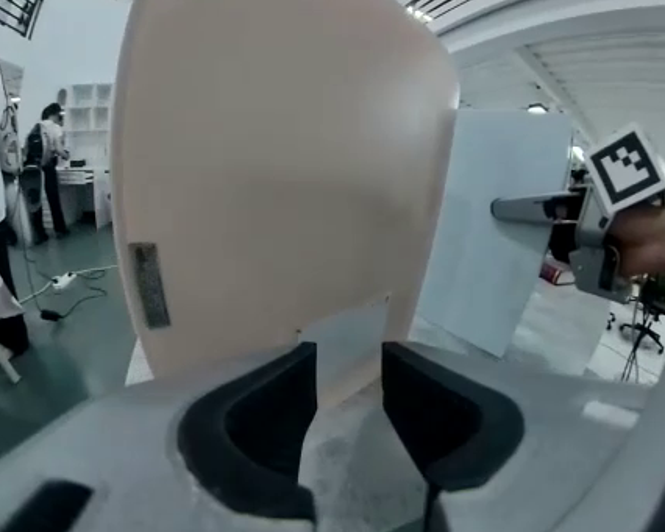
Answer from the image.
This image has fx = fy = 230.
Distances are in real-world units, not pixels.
distance from the spot at (467,86) to the spot at (213,80) is roughly 432 cm
Seen from the camera, the spot at (525,209) lies at a depth of 20 cm.
The spot at (551,86) and the spot at (525,209) sit about 356 cm from each other.
The depth at the spot at (178,111) is 11 cm.
Compared with the spot at (551,86), the spot at (467,86) is farther from the lens by 104 cm.
From where the picture was taken, the spot at (434,24) is about 158 cm away.
The distance from the camera to the spot at (213,80) is 11 cm.
The spot at (517,74) appears at a camera distance of 188 cm.
